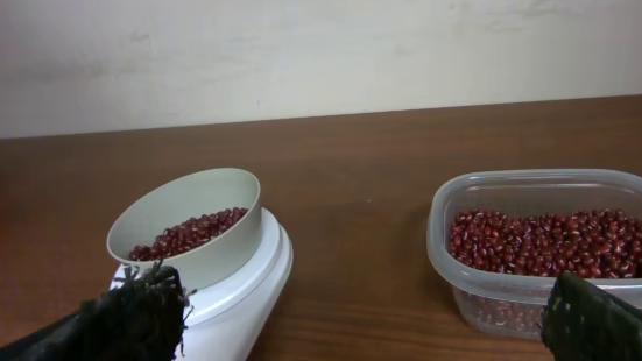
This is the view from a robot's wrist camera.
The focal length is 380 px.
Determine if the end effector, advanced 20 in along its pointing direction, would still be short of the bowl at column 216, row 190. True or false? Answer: false
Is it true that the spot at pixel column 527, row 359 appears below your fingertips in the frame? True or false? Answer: True.
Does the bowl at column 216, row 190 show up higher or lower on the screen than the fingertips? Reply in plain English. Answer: The bowl at column 216, row 190 is higher in the image.
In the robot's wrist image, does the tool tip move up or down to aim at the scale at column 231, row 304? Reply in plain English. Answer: To line up on the scale at column 231, row 304, the camera view shows the gripper should go down.
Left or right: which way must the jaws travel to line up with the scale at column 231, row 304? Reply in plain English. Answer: The side of the gripper that the scale at column 231, row 304 is on is the left.
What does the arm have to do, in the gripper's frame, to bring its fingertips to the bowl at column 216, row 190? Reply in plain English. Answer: In the end effector's own frame, reaching the bowl at column 216, row 190 takes a move of 5.8 in left, 4.4 in down and 9.4 in forward.
